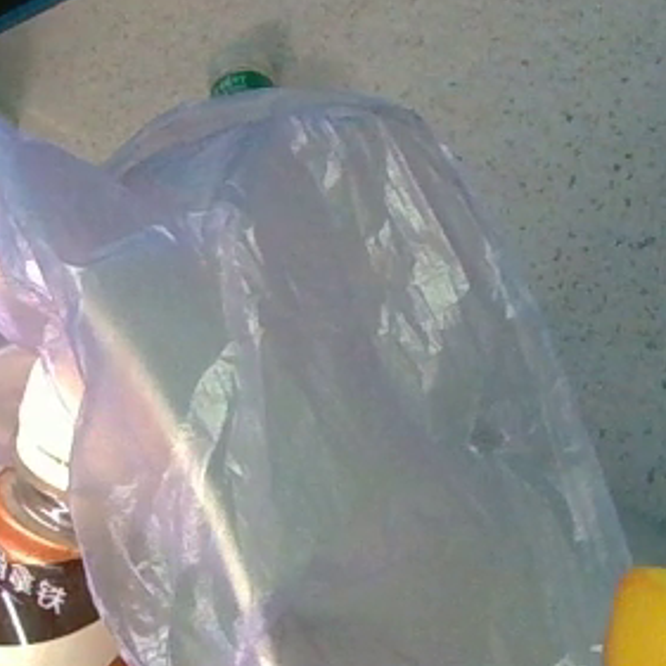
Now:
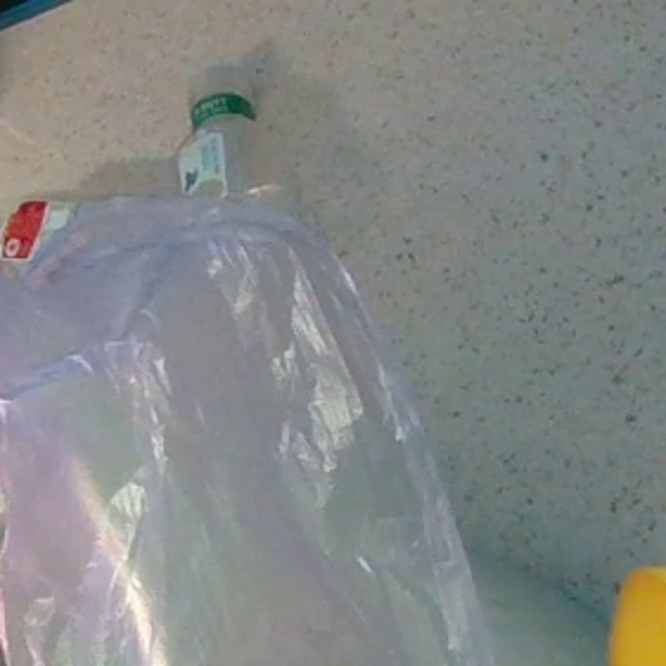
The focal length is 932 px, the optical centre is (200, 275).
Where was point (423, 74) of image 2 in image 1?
[443, 39]
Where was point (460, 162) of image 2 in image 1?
[484, 127]
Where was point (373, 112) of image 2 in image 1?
[394, 81]
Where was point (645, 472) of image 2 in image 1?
out of view
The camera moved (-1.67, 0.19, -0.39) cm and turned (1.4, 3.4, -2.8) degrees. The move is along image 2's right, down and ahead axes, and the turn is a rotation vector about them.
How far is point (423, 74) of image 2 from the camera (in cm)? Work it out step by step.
In image 1: (443, 39)
Lens distortion: small
Corrected for the turn = (443, 39) rotated by (-1.4, -3.4, 2.8) degrees = (394, 77)
Disparity in x = 394 - 423 = -29 px
Pixels from centre = 394 - 200 = 194 px
Depth = (focal length * move right - pixels from centre * move ahead) / disparity = (932 * (-1.67) - 194 * (-0.39)) / (-29) = (-1556.44 - (-75.66)) / (-29) = -1480.78 / (-29) = 51.1 cm
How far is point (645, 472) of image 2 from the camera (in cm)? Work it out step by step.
In image 1: out of view, so can't triangulate
Estimated depth ≈ 36.9 cm
